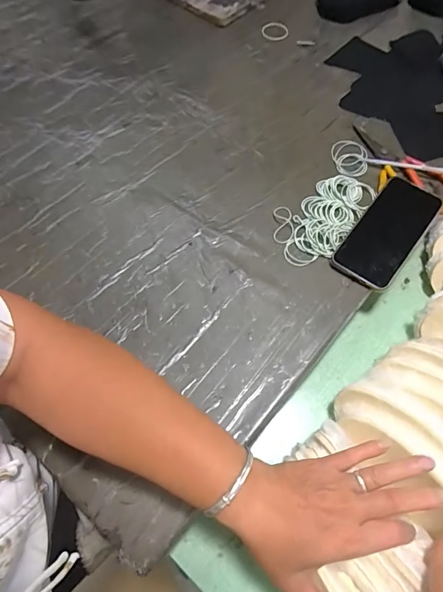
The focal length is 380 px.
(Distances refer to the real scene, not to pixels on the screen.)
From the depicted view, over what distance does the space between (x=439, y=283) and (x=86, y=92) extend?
614 mm

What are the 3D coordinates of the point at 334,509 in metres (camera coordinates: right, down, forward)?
(0.087, 0.164, 0.284)

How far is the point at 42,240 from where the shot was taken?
0.507 m

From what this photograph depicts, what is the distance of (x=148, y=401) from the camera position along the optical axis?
29.2 centimetres

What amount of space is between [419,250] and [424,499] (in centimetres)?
35.3

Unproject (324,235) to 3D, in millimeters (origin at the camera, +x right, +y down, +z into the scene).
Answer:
(131, -77, 479)

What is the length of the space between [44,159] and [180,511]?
504mm

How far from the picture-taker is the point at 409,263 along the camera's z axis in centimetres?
51.5

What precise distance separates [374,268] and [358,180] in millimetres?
154

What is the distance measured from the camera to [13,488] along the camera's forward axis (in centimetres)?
26.2

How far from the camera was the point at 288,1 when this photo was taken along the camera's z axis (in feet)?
2.446

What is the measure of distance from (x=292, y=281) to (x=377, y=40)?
0.527 metres

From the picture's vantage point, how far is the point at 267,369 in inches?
16.02

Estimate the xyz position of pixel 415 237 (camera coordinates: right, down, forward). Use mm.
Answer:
(238, -72, 455)

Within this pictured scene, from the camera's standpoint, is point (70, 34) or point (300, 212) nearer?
point (300, 212)

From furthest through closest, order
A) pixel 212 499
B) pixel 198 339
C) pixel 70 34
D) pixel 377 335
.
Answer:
pixel 70 34, pixel 377 335, pixel 198 339, pixel 212 499

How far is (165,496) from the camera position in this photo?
355mm

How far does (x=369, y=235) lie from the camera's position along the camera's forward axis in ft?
1.527

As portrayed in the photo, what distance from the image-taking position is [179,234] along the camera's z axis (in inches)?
19.76

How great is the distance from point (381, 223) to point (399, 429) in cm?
24.9

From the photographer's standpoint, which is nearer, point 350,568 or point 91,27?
point 350,568

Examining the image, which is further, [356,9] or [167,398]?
[356,9]

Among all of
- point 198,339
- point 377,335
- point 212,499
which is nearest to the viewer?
point 212,499
